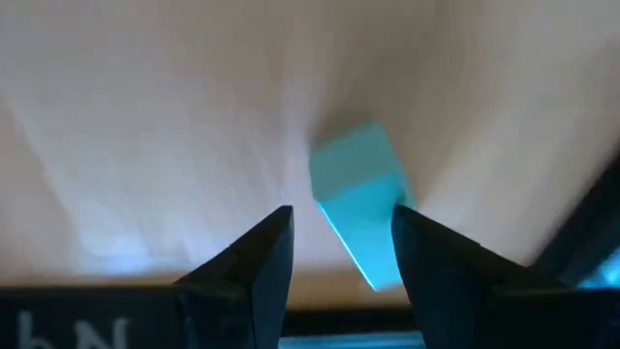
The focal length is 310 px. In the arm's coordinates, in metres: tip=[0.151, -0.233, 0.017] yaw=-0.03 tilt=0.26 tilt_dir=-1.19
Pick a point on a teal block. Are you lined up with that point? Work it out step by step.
Teal block: pixel (358, 178)
Where the gripper would land: (339, 223)
Gap right in the image ≈ 0.007 m
Gap up in the image ≈ 0.015 m
Image right, in the arm's axes = (cos(yaw), sin(yaw)) = (cos(-0.03), sin(-0.03)) = (1.000, -0.030)
Image up, in the arm's axes = (-sin(yaw), cos(yaw)) = (0.030, 1.000)
Move = gap right × image right + gap up × image up = 0.007 × (1.000, -0.030) + 0.015 × (0.030, 1.000) = (0.007, 0.015) m
New position = tip + move = (0.151, -0.233) + (0.007, 0.015) = (0.158, -0.218) m
Length of the move = √(0.007² + 0.015²) = 0.017 m
Lined up (within 0.02 m)? 0.017 < 0.02, so yes
